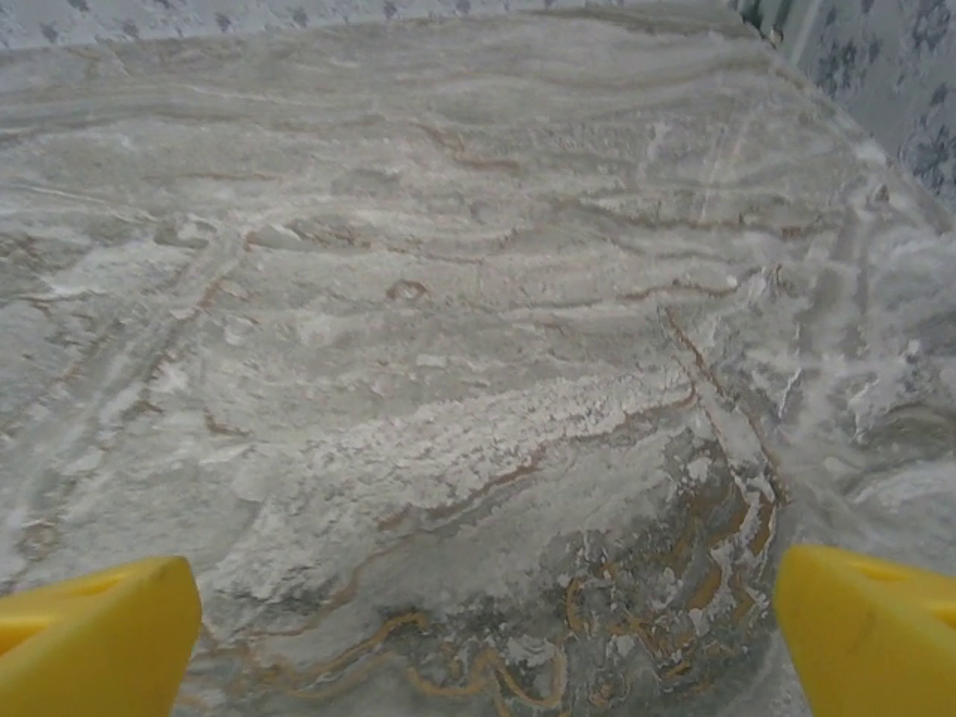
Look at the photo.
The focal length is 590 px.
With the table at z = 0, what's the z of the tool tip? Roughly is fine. ~6 centimeters
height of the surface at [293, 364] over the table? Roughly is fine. ~0 centimeters
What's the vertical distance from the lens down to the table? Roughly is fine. ~15 centimeters
